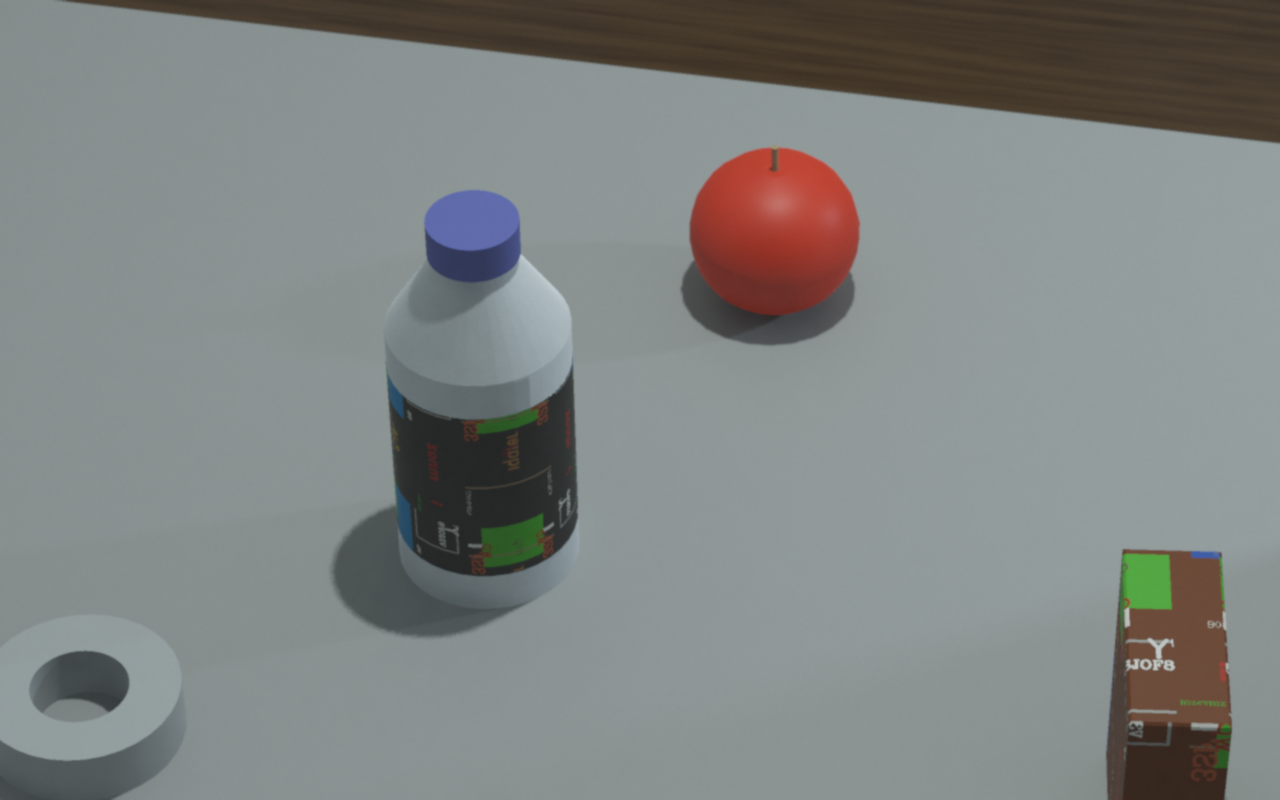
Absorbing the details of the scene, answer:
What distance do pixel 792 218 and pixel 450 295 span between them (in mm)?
182

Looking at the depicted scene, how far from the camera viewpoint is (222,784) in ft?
4.505

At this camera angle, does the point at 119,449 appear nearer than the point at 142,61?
Yes

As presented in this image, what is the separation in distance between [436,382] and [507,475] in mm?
44

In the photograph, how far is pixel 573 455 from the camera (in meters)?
1.417

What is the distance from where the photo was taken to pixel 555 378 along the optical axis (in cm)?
138.1

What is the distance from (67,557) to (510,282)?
19.7cm

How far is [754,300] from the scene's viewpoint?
151.6cm

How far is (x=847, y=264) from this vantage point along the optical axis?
1.520m

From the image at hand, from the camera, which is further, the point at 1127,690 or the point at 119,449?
the point at 119,449

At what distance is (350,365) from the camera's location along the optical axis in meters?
1.523

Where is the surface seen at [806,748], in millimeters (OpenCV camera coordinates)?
(53, 111, 1381)

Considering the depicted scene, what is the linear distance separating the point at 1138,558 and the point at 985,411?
19.5 cm

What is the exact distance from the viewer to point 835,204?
1512mm

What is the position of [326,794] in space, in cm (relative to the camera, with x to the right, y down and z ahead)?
(-9.9, 12.5, 136.9)

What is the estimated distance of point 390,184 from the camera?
1598 millimetres

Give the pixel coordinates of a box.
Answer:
(1169, 679)
